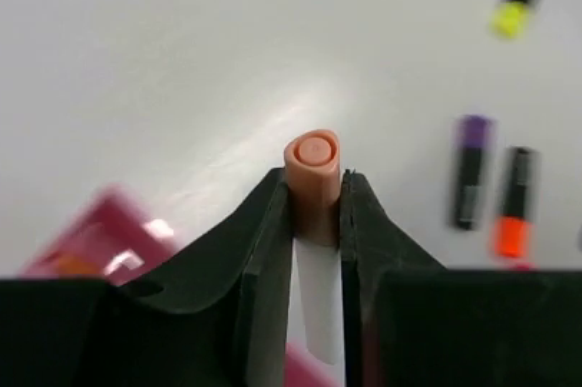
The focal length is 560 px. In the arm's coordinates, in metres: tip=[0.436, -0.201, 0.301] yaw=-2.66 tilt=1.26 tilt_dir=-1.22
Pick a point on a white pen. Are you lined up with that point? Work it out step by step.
White pen: at (313, 161)
Where the gripper would land if lowered straight down: (313, 183)
Error right in the image ≈ -0.010 m
Error up in the image ≈ -0.002 m
Image right, in the arm's axes = (cos(yaw), sin(yaw)) = (cos(-2.66), sin(-2.66)) = (-0.886, -0.463)
Image up, in the arm's axes = (-sin(yaw), cos(yaw)) = (0.463, -0.886)
Move = error right × image right + error up × image up = -0.010 × (-0.886, -0.463) + (-0.002) × (0.463, -0.886) = (0.008, 0.006) m
Target = tip + move = (0.436, -0.201) + (0.008, 0.006) = (0.444, -0.195) m
Distance to move = √(0.008² + 0.006²) = 0.010 m
Lined up (within 0.02 m)? 0.010 < 0.02, so yes
